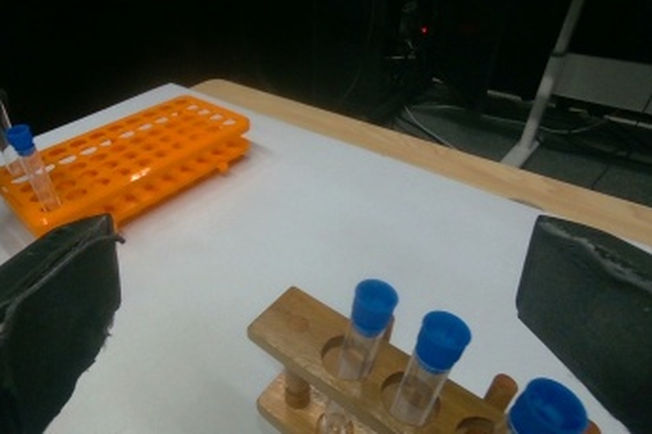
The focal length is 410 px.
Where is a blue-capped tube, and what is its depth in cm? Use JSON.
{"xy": [17, 134], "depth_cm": 29.5}
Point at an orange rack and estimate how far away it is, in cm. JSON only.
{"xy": [140, 157], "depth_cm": 40.2}
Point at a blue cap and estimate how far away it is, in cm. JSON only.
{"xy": [547, 412], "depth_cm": 12.1}
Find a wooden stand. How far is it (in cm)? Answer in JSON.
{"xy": [299, 327], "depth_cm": 19.3}
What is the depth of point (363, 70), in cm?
156.3
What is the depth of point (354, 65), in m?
1.553
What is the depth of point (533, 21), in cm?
171.9
